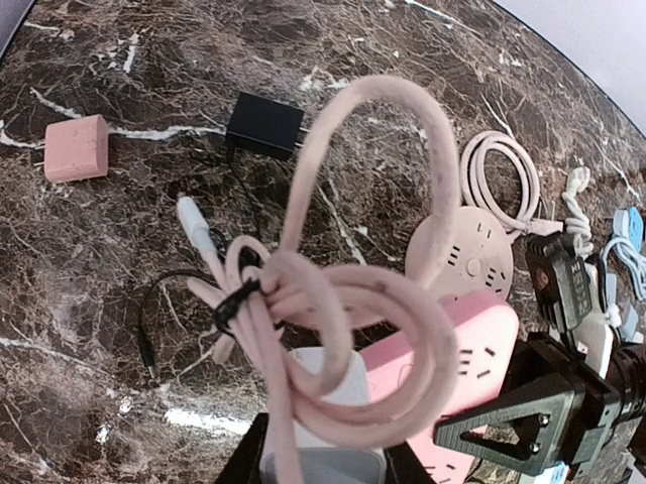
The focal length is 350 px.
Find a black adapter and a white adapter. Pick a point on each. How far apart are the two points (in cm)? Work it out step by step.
Black adapter: pixel (263, 126), depth ≈ 22.4 cm
White adapter: pixel (326, 464), depth ≈ 6.6 cm
Gap across the image ≈ 13.3 cm
Depth gap = 22.4 - 6.6 = 15.8 cm
Straight-line distance = sqrt(gap across the image^2 + depth gap^2) = sqrt(13.3^2 + 15.8^2) = 20.7 cm
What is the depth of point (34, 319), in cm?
19.7
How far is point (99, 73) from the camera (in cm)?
21.6
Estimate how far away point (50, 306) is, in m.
0.20
